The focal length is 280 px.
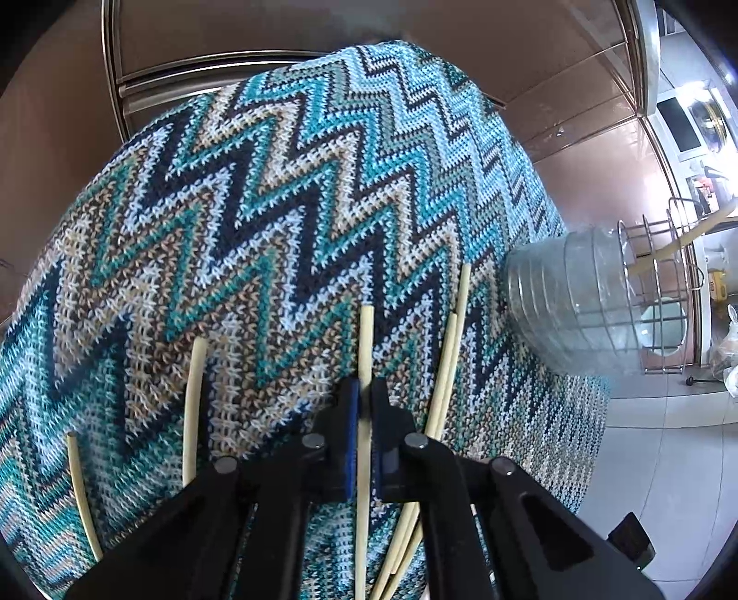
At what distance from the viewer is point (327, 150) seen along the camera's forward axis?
12.5 cm

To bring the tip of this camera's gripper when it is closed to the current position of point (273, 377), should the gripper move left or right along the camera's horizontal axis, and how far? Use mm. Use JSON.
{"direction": "left", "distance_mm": 35}

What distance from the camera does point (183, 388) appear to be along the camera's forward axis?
8.6 cm

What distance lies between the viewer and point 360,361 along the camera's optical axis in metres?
0.121

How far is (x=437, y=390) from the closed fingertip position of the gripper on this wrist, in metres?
0.040

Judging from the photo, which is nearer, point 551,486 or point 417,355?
point 417,355

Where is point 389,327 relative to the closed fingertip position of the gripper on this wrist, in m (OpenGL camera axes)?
(0.012, 0.027, -0.002)

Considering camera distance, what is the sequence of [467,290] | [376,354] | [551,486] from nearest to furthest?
[376,354], [467,290], [551,486]

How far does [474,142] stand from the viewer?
199 mm

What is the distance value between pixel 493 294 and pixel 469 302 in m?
0.027

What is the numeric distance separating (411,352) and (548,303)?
0.332 feet

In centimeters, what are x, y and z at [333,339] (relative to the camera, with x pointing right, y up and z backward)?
(-1.3, -1.2, -11.8)

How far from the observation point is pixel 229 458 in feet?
0.225

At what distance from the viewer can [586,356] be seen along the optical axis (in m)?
0.160

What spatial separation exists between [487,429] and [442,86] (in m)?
0.287

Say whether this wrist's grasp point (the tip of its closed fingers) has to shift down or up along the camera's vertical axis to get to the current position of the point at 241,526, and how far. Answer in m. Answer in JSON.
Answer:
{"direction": "down", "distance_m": 0.022}

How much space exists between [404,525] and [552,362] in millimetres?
166

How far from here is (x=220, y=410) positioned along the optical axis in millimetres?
91

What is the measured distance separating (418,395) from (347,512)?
0.069m

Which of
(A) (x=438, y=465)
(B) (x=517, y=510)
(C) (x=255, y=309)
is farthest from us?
(C) (x=255, y=309)

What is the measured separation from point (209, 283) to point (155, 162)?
0.061 metres

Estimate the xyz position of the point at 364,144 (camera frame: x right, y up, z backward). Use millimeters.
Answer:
(0, 93, -139)

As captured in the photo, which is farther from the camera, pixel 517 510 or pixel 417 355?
pixel 417 355

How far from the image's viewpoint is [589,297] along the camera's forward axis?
0.129 metres

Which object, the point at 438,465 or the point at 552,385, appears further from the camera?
the point at 552,385

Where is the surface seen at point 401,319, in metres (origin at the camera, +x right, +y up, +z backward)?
(0.018, -0.004, -0.137)

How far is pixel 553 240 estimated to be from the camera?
16.2cm
